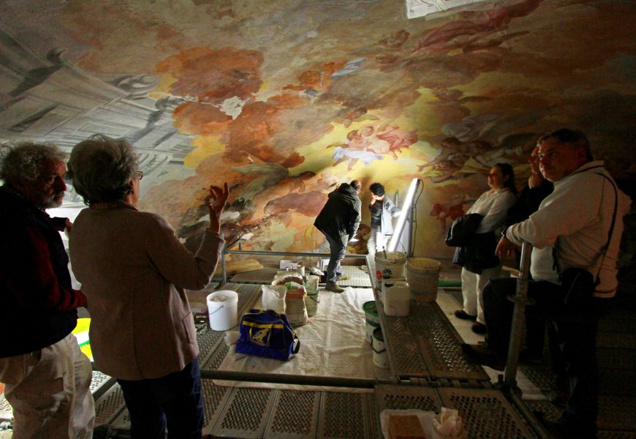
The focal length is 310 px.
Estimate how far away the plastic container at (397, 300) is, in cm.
271.7
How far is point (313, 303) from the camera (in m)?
4.40
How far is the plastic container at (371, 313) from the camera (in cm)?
356.4
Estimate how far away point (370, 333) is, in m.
3.54
